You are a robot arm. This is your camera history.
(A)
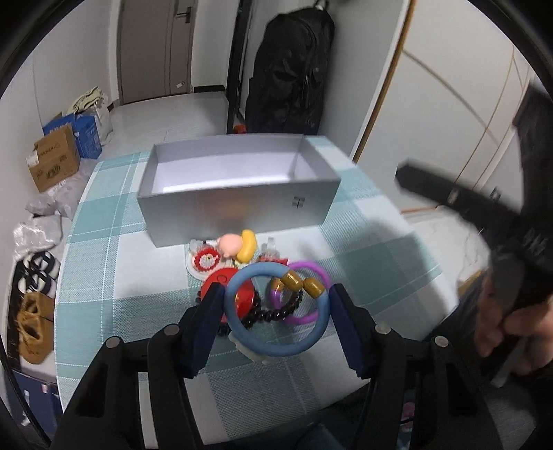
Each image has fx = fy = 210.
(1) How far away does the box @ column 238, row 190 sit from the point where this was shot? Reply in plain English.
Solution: Seen from the camera, the box @ column 238, row 190 lies at a depth of 16.6 centimeters.
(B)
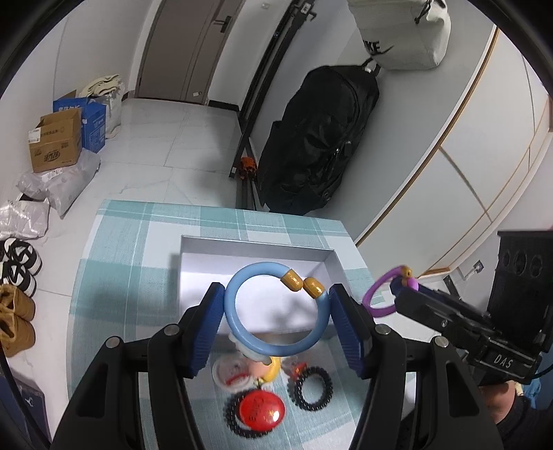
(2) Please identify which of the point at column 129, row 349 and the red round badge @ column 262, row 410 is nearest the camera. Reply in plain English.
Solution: Weighing the point at column 129, row 349 against the red round badge @ column 262, row 410 for camera distance, the nearer is the point at column 129, row 349.
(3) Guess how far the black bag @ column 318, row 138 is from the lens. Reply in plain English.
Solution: The black bag @ column 318, row 138 is at a depth of 43.2 centimeters.
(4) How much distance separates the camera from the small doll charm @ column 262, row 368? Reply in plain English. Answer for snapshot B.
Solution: Along the camera's viewing axis, the small doll charm @ column 262, row 368 is 17.1 centimeters out.
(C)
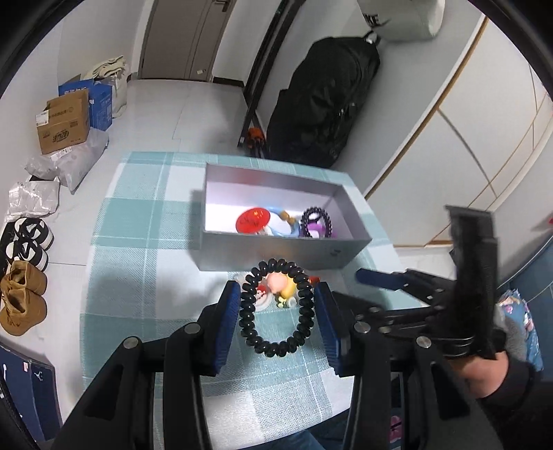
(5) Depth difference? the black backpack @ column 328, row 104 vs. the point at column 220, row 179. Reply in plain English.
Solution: Along the optical axis, the black backpack @ column 328, row 104 is offset behind the point at column 220, row 179 by 19.3 centimeters.
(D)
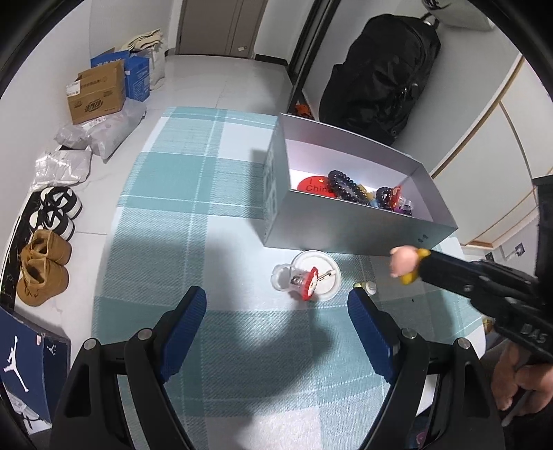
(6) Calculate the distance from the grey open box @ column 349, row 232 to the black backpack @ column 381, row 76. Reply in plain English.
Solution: Between the grey open box @ column 349, row 232 and the black backpack @ column 381, row 76, the distance is 42.8 centimeters.
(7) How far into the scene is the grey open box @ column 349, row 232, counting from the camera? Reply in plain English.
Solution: In this image, the depth of the grey open box @ column 349, row 232 is roughly 14.9 centimeters.
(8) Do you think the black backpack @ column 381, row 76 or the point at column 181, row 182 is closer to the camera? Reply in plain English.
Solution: When the black backpack @ column 381, row 76 and the point at column 181, row 182 are compared by distance to the camera, the closer is the point at column 181, row 182.
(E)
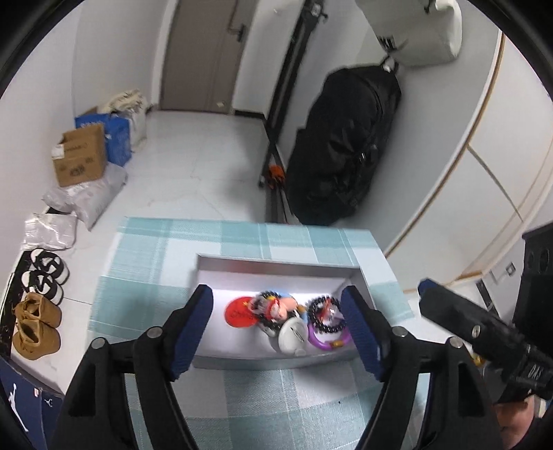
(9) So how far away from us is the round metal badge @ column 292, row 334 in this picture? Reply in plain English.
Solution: Judging by eye, the round metal badge @ column 292, row 334 is 20.4 centimeters from the camera.
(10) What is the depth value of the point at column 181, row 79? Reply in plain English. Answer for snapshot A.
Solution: Along the camera's viewing axis, the point at column 181, row 79 is 168.4 centimeters out.
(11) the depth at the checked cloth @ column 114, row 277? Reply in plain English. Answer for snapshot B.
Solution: The distance between the lens and the checked cloth @ column 114, row 277 is 18.4 centimeters.
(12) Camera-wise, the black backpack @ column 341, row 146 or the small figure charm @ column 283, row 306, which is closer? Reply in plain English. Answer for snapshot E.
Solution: When the black backpack @ column 341, row 146 and the small figure charm @ column 283, row 306 are compared by distance to the camera, the closer is the small figure charm.
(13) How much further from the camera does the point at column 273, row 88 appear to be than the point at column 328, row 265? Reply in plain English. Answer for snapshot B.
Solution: The additional distance from the camera to the point at column 273, row 88, beyond the point at column 328, row 265, is 79.5 centimeters.
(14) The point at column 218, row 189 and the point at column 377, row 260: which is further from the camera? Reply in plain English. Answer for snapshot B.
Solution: Seen from the camera, of the point at column 218, row 189 and the point at column 377, row 260 the further one is the point at column 218, row 189.
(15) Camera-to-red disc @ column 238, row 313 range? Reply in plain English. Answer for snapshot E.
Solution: The red disc @ column 238, row 313 lies at roughly 21.4 centimeters from the camera.
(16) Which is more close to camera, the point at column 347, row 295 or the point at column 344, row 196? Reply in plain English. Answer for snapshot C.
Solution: Depth-wise, of the point at column 347, row 295 and the point at column 344, row 196, the nearer is the point at column 347, row 295.
